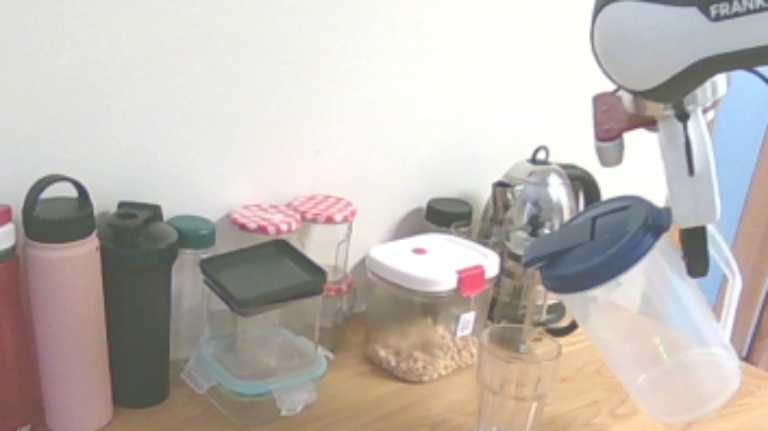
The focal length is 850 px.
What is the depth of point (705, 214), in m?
0.67
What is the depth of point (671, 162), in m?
0.66
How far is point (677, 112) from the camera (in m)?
0.66
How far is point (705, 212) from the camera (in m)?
0.67
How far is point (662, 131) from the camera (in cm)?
67.7
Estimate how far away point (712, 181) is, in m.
0.65
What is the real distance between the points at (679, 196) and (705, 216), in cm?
2.6
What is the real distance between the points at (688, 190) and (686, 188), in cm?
0.2
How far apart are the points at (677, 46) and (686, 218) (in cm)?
18.0
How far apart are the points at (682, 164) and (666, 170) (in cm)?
1.2
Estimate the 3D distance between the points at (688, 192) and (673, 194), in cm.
1.1
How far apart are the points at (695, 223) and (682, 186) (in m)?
0.03
